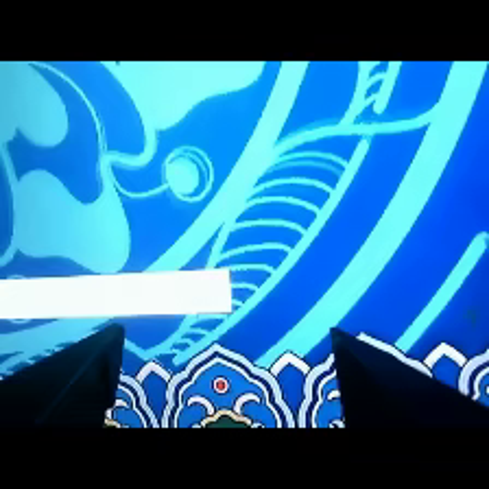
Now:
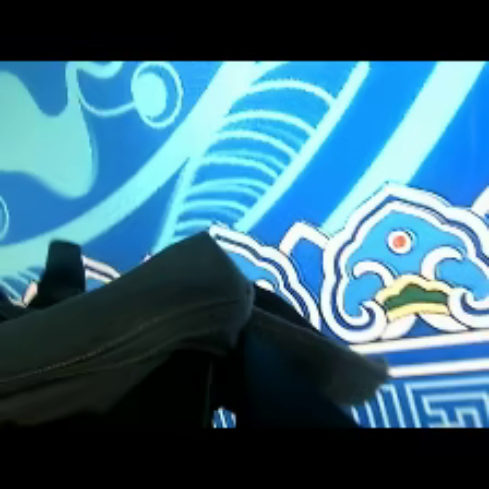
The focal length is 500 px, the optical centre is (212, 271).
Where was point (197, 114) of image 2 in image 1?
[172, 252]
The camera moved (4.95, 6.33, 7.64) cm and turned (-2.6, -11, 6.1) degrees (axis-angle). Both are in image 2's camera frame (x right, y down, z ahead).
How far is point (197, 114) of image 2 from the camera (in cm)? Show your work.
Match in image 1: (172, 252)
Lens distortion: small
With the camera's turn undone = (172, 252) rotated by (2.6, 11, -6.1) degrees = (265, 228)
Disparity in y = 228 - 114 = 114 px
Pixels from centre = 228 - 271 = -43 px
Depth = (focal length × move down - pixels from centre × move ahead) / disparity = (500 × 6.33 - (-43) × 7.64) / 114 = (3165 - (-328.52)) / 114 = 3493.52 / 114 = 30.6 cm
